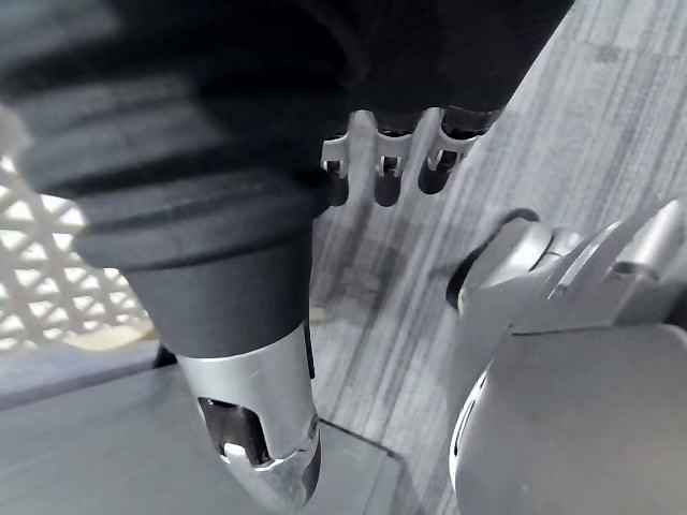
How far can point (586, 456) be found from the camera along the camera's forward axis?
8.6 centimetres

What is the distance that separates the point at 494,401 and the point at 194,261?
12.3 cm

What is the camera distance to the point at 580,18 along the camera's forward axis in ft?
1.643

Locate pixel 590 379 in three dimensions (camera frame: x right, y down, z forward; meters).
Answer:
(0.077, 0.033, 0.097)

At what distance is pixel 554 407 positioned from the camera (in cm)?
10.2

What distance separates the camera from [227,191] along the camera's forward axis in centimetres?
5.2

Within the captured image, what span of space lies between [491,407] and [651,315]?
0.198 feet

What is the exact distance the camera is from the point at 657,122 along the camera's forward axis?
0.470 metres

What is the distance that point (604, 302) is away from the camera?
0.110 meters

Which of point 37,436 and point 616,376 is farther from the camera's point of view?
point 37,436

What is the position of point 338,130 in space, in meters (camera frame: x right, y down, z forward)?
(0.001, -0.027, 0.064)

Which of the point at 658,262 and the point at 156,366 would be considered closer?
the point at 658,262

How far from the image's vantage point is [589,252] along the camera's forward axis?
12.9 cm

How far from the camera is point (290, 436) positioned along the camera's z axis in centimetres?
7.6

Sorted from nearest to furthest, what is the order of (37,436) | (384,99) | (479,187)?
(384,99), (37,436), (479,187)

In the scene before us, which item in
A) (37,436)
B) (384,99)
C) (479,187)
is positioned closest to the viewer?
(384,99)

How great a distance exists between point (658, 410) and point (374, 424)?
0.551 m

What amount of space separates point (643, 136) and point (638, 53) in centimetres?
13.0

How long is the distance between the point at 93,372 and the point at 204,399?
0.589 metres

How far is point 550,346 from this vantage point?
11.9cm

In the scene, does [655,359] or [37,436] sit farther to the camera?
[37,436]

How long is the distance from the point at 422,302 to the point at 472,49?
1.687 ft

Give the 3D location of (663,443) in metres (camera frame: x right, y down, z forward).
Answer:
(0.077, 0.041, 0.074)
